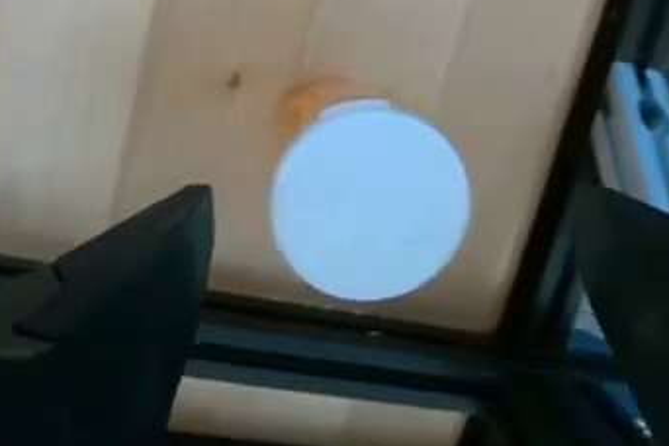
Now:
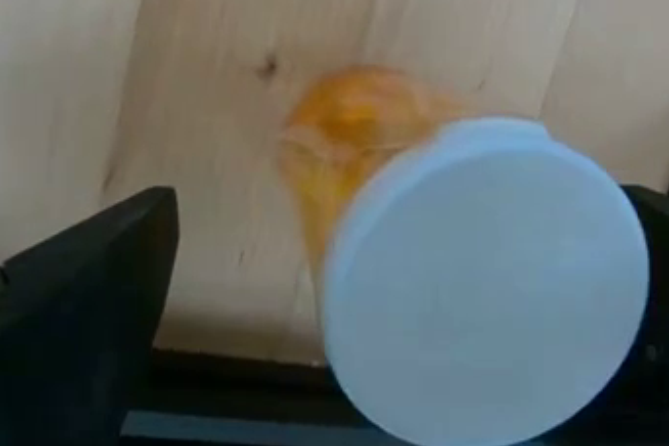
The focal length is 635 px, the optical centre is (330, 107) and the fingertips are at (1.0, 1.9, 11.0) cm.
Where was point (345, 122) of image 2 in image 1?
[282, 116]
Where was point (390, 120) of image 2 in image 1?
[309, 113]
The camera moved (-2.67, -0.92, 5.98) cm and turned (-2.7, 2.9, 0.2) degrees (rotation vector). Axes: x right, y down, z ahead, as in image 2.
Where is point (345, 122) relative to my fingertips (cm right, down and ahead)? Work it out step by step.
Same point in image 1: (282, 116)
Lens distortion: small
With the camera's turn undone = (282, 116) rotated by (2.7, -2.9, -0.2) degrees = (249, 86)
Shift in x = 249 − 345 = -96 px
Pixels from centre = 249 − 330 = -81 px
Depth = (focal length × move right − pixels from centre × move ahead) / shift = (635 × (-2.67) − (-81) × 5.98) / (-96) = (-1695.45 − (-484.38)) / (-96) = -1211.07 / (-96) = 12.6 cm
Right of the camera = (x − centre x) × depth / focal length = (345 − 330) × 12.6 / 635 = 0.3 cm
Down from the camera = (y − centre y) × depth / focal length = (122 − 107) × 12.6 / 635 = 0.3 cm
Offset = (right, down, depth) − fingertips = (0.3, 0.3, 12.6) − (1.0, 1.9, 11.0) = (-0.7, -1.6, 1.6) cm
Is that point where the fingertips would close? no
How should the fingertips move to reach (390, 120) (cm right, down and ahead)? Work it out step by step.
Same point in image 1: (309, 113)
Lens distortion: small
With the camera's turn undone = (309, 113) rotated by (2.7, -2.9, -0.2) degrees = (277, 83)
Shift in x = 277 − 390 = -113 px
Pixels from centre = 277 − 330 = -53 px
Depth = (focal length × move right − pixels from centre × move ahead) / shift = (635 × (-2.67) − (-53) × 5.98) / (-113) = (-1695.45 − (-316.94)) / (-113) = -1378.51 / (-113) = 12.2 cm
Right of the camera = (x − centre x) × depth / focal length = (390 − 330) × 12.2 / 635 = 1.2 cm
Down from the camera = (y − centre y) × depth / focal length = (120 − 107) × 12.2 / 635 = 0.2 cm
Offset = (right, down, depth) − fingertips = (1.2, 0.2, 12.2) − (1.0, 1.9, 11.0) = (0.2, -1.7, 1.2) cm
Is that point where the fingertips would close? no
